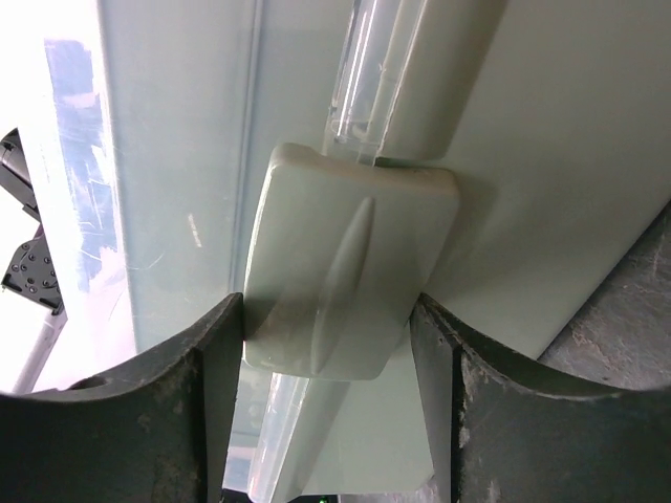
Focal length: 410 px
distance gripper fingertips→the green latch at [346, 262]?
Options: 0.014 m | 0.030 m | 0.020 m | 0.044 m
0.030 m
